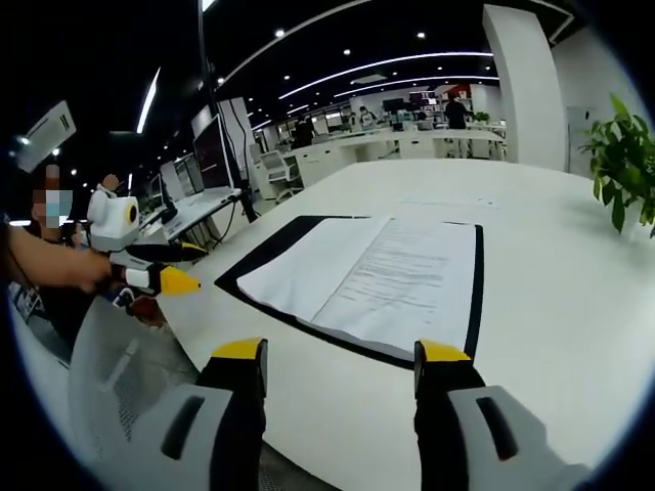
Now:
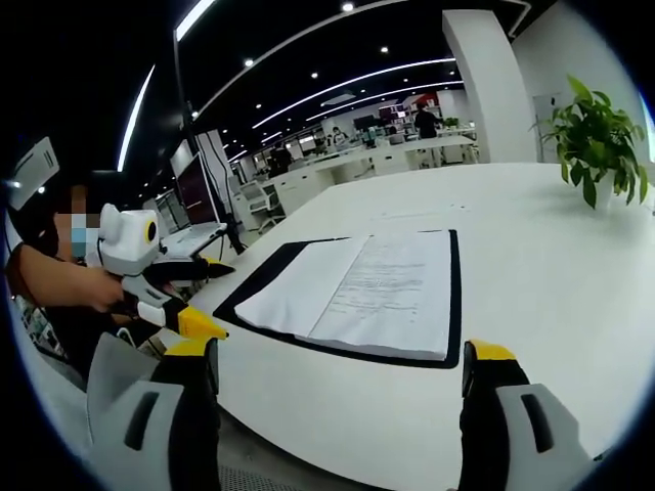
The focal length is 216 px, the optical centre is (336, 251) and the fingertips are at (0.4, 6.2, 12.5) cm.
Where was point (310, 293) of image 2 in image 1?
[320, 272]
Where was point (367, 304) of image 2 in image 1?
[381, 294]
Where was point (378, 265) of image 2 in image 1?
[396, 252]
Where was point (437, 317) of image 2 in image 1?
[456, 320]
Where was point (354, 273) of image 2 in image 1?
[370, 257]
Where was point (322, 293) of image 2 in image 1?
[333, 274]
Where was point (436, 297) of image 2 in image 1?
[456, 297]
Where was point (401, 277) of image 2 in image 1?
[420, 269]
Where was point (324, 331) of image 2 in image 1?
[330, 318]
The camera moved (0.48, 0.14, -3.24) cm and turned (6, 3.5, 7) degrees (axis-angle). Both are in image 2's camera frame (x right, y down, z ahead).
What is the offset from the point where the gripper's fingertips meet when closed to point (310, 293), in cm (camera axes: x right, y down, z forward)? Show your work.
In image 1: (320, 272)
Lens distortion: small
Without the rotation = (320, 272) rotated by (-6, -3.5, -7) degrees = (310, 298)
Parallax in y = 298 - 293 = 5 px, too small to triangulate
Depth ≈ 37.9 cm
Right of the camera = (x - centre x) · depth / focal length = (310 - 336) · 37.9 / 216 = -4.6 cm
Down from the camera = (y - centre y) · depth / focal length = (293 - 251) · 37.9 / 216 = 7.4 cm
Offset = (right, down, depth) - fingertips = (-4.6, 7.4, 37.9) - (0.4, 6.2, 12.5) = (-5.0, 1.2, 25.4) cm
Would the fingertips close on that exact spot? no
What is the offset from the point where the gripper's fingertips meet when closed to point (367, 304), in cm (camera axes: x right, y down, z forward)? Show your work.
In image 1: (381, 294)
Lens distortion: small
Without the rotation = (381, 294) rotated by (-6, -3.5, -7) degrees = (375, 312)
Parallax in x = 375 - 367 = 8 px, too small to triangulate
Depth ≈ 30.4 cm
Right of the camera ≈ 4.6 cm
Down from the camera ≈ 7.7 cm
Offset = (right, down, depth) - fingertips = (4.6, 7.7, 30.4) - (0.4, 6.2, 12.5) = (4.2, 1.5, 17.9) cm
Would the fingertips close on that exact spot? no
